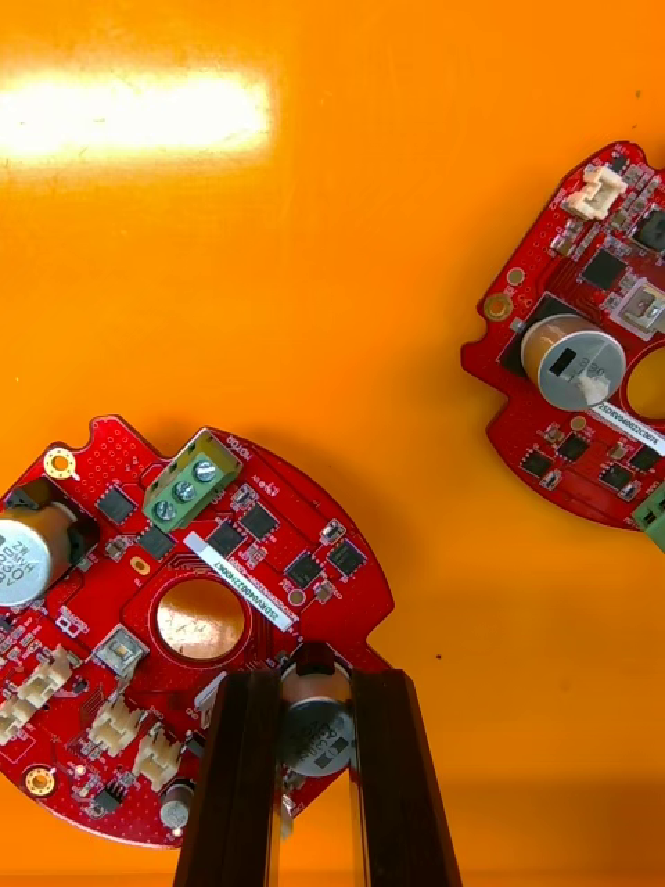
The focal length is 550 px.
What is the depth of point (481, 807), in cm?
16.6
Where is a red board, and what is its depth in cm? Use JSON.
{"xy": [279, 555], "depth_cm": 10.7}
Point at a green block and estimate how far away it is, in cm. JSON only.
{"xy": [183, 489], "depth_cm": 9.8}
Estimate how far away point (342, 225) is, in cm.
11.2
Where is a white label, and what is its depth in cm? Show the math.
Pixel: (238, 580)
Edges: (186, 537), (290, 625)
Size in pixels = √((290 - 186)² + (625 - 537)²) = 136 px
True size ≈ 2.8 cm
Distance = focal length · true size / size in pixels = 550 · 2.8 / 136 = 11.3 cm
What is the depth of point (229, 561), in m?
0.106
